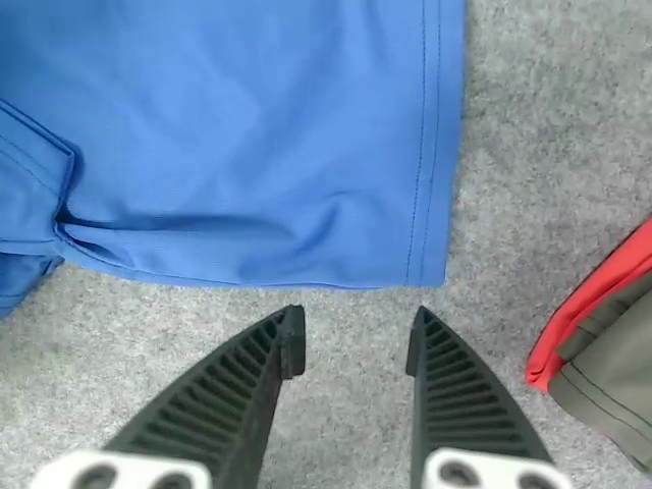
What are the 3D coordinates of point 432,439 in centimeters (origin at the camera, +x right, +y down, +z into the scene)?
(1.8, 3.8, 9.0)

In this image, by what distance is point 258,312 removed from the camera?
25.6 cm

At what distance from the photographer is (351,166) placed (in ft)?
0.783

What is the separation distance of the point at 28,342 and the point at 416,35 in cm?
26.3

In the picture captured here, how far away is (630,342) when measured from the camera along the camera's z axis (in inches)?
8.37

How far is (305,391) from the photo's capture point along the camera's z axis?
0.266m

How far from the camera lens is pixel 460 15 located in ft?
0.726

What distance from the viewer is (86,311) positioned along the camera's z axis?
0.251 m

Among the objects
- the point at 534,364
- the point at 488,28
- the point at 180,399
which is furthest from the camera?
the point at 534,364

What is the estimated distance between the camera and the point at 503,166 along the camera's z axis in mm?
242

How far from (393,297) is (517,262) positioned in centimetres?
7.1

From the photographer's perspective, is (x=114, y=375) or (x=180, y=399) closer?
(x=180, y=399)

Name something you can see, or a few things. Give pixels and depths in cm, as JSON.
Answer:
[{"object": "blue shirt", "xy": [235, 144], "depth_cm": 23.2}]

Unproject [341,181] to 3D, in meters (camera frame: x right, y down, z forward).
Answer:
(0.002, -0.033, 0.240)

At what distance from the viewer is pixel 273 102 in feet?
0.755

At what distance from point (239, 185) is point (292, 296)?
67 mm

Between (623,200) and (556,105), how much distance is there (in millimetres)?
64

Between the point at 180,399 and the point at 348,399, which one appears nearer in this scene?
the point at 180,399
